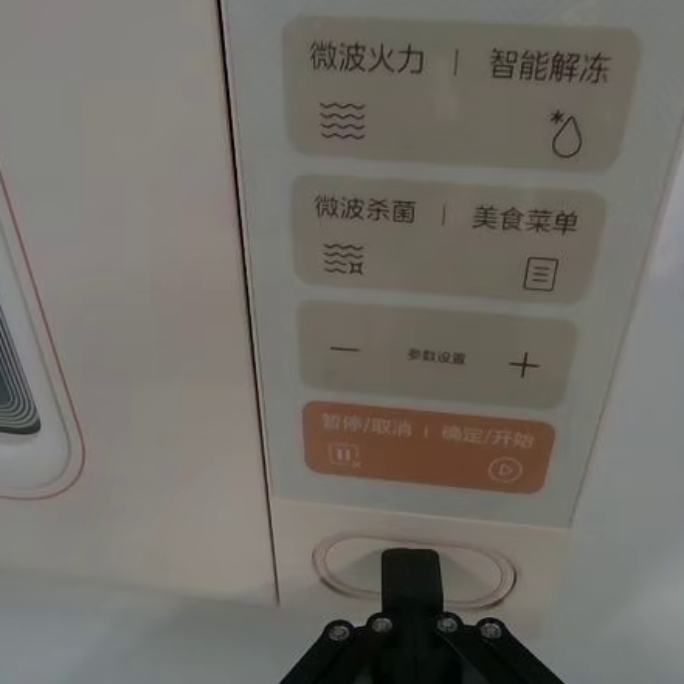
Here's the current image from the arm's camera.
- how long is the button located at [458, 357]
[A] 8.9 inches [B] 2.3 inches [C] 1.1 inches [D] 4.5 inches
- B
